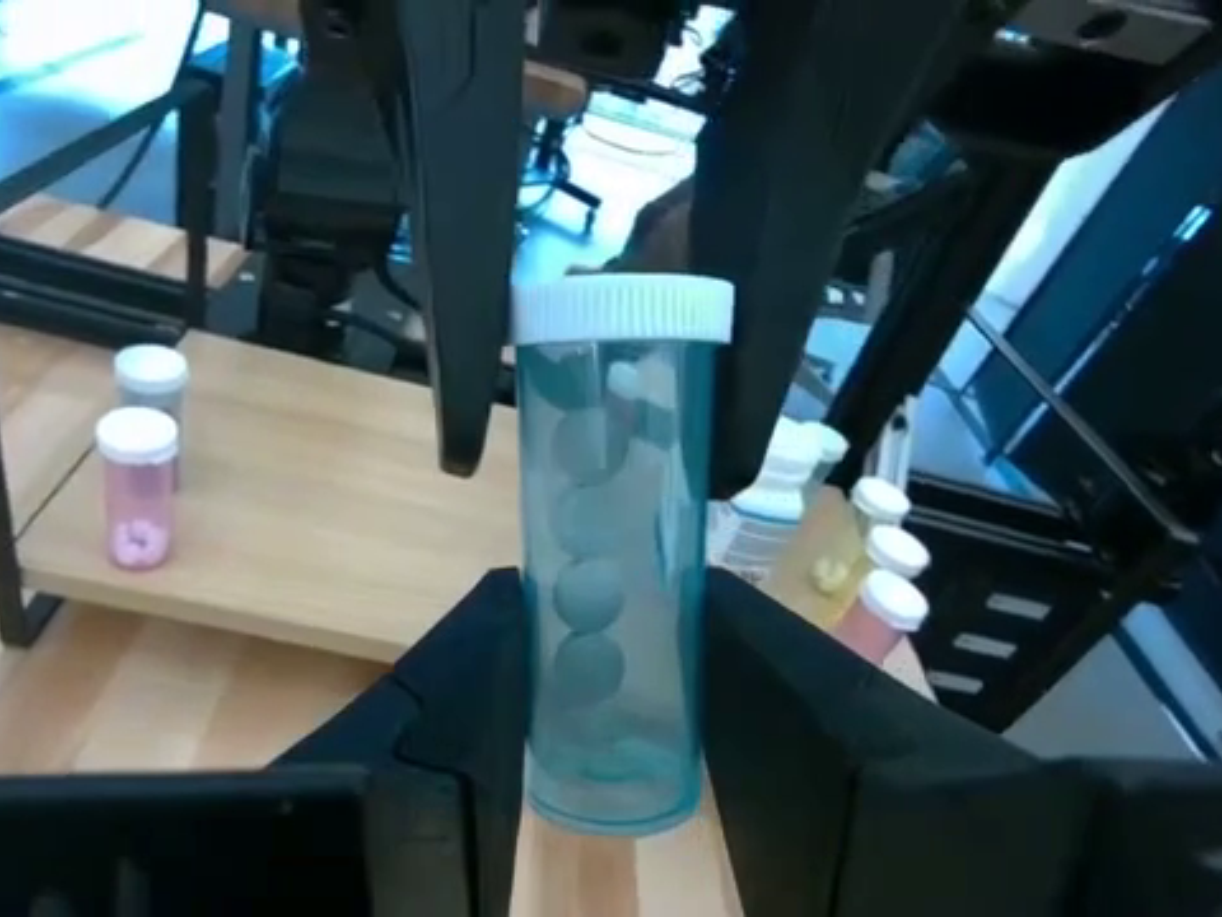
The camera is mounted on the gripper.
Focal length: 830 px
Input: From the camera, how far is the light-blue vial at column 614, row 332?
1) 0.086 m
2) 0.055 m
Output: 1
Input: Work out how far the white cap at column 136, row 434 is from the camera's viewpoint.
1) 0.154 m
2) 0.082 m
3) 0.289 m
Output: 3
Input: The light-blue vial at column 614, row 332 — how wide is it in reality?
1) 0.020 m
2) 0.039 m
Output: 1
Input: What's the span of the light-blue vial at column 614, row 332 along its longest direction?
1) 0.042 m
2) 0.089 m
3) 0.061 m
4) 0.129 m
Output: 3
